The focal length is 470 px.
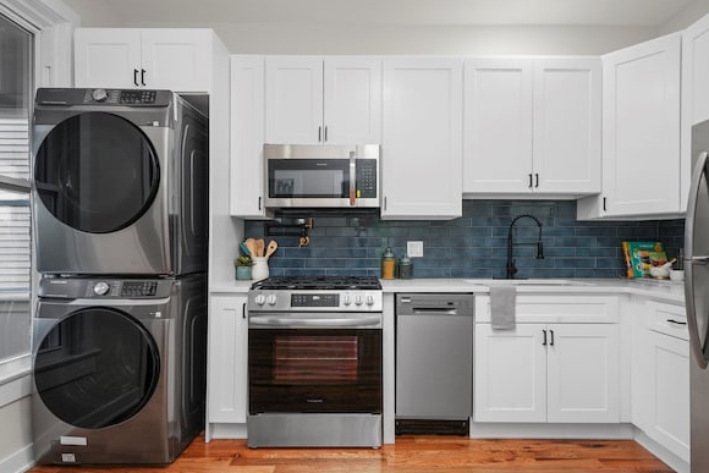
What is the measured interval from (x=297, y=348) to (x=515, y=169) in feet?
5.69

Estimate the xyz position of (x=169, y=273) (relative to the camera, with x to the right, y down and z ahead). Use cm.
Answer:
(-94, 19, 242)

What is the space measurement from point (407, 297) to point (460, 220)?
36.2 inches

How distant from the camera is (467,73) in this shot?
297 centimetres

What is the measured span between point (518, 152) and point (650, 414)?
1.65 metres

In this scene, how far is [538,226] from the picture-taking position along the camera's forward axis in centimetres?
331

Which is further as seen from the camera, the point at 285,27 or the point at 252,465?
the point at 285,27

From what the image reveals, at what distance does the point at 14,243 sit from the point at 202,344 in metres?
1.08

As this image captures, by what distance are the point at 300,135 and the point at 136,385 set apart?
1.68m

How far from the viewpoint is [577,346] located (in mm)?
2647

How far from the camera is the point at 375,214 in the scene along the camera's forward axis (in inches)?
130

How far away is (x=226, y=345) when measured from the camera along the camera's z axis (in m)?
2.68

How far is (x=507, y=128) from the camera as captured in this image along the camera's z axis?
2967 millimetres

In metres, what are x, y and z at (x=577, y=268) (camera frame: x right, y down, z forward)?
(1.58, 0.23, 3.30)

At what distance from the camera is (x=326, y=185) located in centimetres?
289

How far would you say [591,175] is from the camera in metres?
2.95

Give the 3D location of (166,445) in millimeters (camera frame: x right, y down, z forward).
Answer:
(-943, 1051, 2374)

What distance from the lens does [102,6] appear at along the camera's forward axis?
3076mm

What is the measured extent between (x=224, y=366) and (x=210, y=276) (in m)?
0.51

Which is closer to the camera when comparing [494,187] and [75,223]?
[75,223]

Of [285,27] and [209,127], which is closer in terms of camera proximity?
[209,127]
